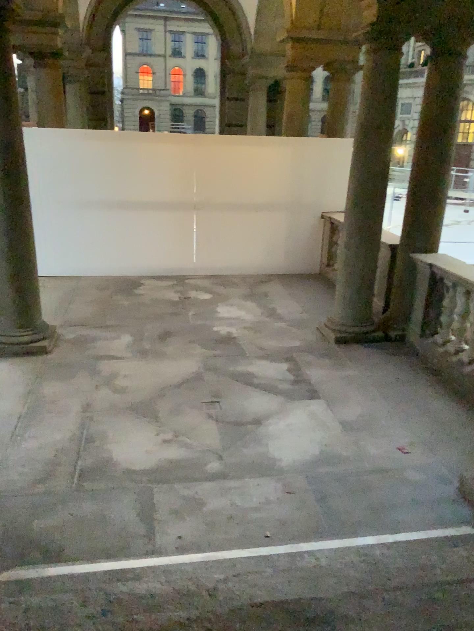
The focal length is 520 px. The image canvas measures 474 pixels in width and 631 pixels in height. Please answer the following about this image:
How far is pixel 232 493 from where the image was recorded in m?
3.31

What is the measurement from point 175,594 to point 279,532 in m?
0.86

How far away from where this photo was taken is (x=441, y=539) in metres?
2.69

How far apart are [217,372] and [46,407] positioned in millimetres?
1553

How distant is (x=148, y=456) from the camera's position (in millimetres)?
3650

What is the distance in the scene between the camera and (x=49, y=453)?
11.9 ft

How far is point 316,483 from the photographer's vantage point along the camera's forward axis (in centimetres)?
343

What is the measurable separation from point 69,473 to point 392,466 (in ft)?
7.18

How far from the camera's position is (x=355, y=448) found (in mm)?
3826

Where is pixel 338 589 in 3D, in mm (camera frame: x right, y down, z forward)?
(423, 1164, 2170)

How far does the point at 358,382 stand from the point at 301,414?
84 centimetres

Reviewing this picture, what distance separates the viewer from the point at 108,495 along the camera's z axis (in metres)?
3.23

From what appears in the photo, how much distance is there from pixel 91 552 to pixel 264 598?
1.09m

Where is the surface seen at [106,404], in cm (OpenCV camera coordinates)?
(-107, 79, 430)

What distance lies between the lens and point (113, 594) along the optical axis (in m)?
2.24

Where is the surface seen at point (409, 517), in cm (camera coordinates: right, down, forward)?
(103, 124, 310)

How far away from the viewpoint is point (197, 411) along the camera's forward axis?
427 centimetres
